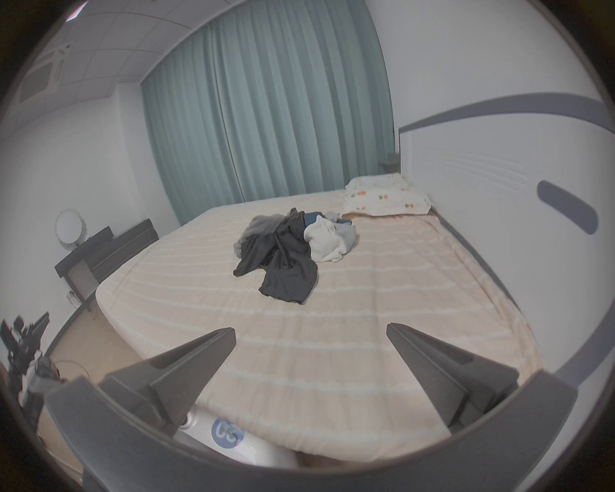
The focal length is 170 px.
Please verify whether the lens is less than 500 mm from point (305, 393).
Yes
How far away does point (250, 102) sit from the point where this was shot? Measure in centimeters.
Approximately 131.5 cm
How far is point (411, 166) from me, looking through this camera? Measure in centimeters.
Approximately 86.3 cm
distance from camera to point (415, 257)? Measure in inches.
Approximately 17.9 in
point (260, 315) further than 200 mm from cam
Yes
